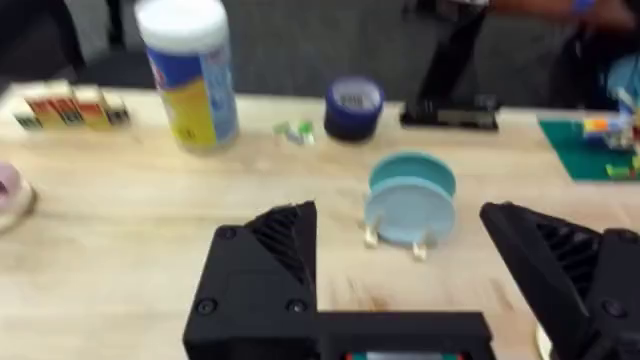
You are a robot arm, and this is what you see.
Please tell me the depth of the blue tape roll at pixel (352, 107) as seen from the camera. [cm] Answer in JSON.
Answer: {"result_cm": 58.4}
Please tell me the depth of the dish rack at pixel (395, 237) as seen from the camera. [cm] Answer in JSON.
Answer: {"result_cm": 50.7}
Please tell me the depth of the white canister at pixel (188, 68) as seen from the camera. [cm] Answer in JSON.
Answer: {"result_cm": 46.3}
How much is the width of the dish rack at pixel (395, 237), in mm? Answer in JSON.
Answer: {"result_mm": 111}
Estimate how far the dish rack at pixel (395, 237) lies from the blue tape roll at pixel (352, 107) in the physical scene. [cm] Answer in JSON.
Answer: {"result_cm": 21.8}
